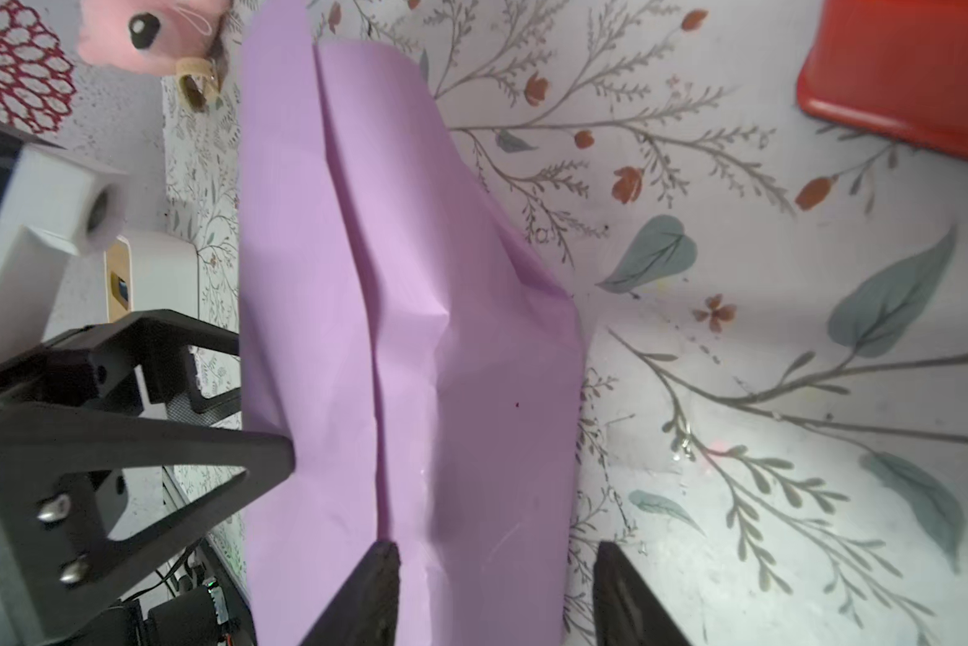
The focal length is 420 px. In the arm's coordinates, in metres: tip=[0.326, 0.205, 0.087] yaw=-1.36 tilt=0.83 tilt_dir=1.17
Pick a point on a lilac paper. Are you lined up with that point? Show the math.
Lilac paper: at (410, 320)
Spot straight below the gripper: (628, 472)
Gap right in the image ~ -0.025 m
Gap up in the image ~ 0.051 m
Image right, in the arm's axes = (cos(yaw), sin(yaw)) = (cos(-1.36), sin(-1.36)) = (0.209, -0.978)
Image up, in the arm's axes = (-sin(yaw), cos(yaw)) = (0.978, 0.209)
Move = gap right * image right + gap up * image up = -0.025 * (0.209, -0.978) + 0.051 * (0.978, 0.209) = (0.045, 0.035) m
New position = tip + move = (0.326, 0.205) + (0.045, 0.035) = (0.371, 0.240) m
Distance to move = sqrt(0.045**2 + 0.035**2) = 0.057 m
Lined up (within 0.02 m)? 0.057 >= 0.02, so no
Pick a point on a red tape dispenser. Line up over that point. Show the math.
Red tape dispenser: at (951, 60)
Spot straight below the gripper: (628, 472)
Gap right in the image ~ 0.073 m
Gap up in the image ~ 0.091 m
Image right, in the arm's axes = (cos(yaw), sin(yaw)) = (cos(-1.36), sin(-1.36)) = (0.209, -0.978)
Image up, in the arm's axes = (-sin(yaw), cos(yaw)) = (0.978, 0.209)
Move = gap right * image right + gap up * image up = 0.073 * (0.209, -0.978) + 0.091 * (0.978, 0.209) = (0.104, -0.052) m
New position = tip + move = (0.326, 0.205) + (0.104, -0.052) = (0.430, 0.153) m
Distance to move = sqrt(0.104**2 + (-0.052)**2) = 0.116 m
Already lined up (within 0.02 m)? 0.116 >= 0.02, so no
